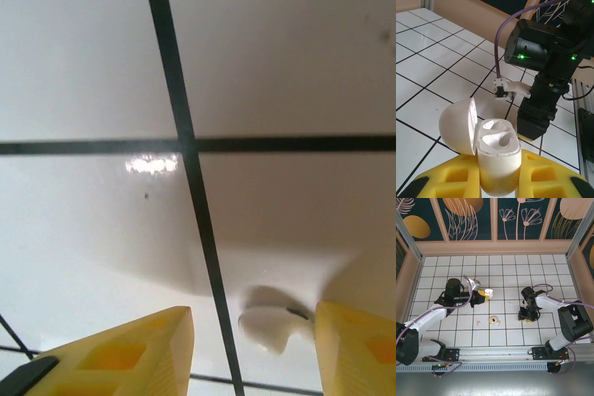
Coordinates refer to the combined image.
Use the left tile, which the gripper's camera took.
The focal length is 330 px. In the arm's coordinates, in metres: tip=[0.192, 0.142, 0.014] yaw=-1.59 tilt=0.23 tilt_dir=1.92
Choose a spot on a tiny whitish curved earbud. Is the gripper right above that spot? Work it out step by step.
Tiny whitish curved earbud: at (265, 323)
Spot straight below the gripper: (256, 308)
Offset right in the picture ≈ 0.004 m
Offset up in the picture ≈ -0.003 m
Picture right, in the arm's axes = (cos(yaw), sin(yaw)) = (cos(-1.59), sin(-1.59)) = (-0.019, -1.000)
Picture up, in the arm's axes = (-sin(yaw), cos(yaw)) = (1.000, -0.019)
Move = offset right * picture right + offset up * picture up = 0.004 * (-0.019, -1.000) + (-0.003) * (1.000, -0.019) = (-0.003, -0.004) m
Target = tip + move = (0.192, 0.142) + (-0.003, -0.004) = (0.189, 0.138) m
Distance to move = sqrt((-0.003)^2 + (-0.004)^2) = 0.005 m
Lined up (within 0.02 m)? 0.005 < 0.02, so yes
